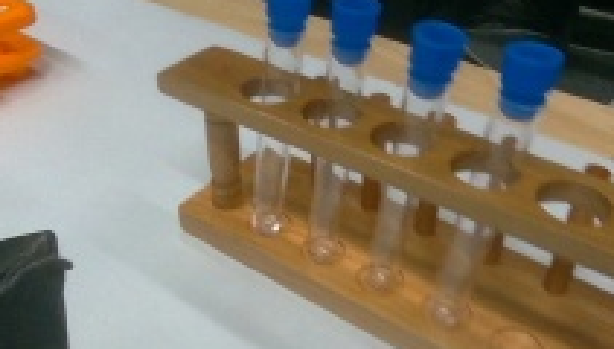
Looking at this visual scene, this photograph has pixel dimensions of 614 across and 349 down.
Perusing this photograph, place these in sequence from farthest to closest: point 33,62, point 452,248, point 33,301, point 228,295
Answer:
point 33,62 → point 228,295 → point 452,248 → point 33,301

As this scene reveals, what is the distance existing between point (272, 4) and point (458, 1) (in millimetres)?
1830

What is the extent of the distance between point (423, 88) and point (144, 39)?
34.0 cm

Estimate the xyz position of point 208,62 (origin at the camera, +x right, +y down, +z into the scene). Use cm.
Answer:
(-4.1, -4.6, 26.9)

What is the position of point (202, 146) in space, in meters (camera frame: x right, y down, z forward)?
(-0.061, -0.016, 0.372)

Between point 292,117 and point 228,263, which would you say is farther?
point 228,263

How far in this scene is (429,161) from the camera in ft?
0.690

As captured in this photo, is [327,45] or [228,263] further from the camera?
[327,45]

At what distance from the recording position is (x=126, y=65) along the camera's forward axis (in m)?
0.457

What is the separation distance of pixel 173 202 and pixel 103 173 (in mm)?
50

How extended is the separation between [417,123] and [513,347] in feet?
0.311

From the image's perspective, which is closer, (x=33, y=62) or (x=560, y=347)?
(x=560, y=347)

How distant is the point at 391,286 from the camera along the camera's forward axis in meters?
0.258

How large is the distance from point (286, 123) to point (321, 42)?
0.315 metres

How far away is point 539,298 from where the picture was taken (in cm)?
25.4

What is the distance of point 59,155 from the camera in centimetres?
36.5

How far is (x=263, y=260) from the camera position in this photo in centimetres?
28.1

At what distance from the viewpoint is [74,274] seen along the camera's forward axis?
0.942 feet

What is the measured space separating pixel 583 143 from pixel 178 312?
0.282 metres

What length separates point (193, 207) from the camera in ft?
0.993

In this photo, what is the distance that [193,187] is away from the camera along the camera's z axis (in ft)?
1.114

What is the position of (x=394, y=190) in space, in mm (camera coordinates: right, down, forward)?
(32, 6, 231)

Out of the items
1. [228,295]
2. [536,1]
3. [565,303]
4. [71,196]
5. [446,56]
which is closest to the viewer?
[446,56]
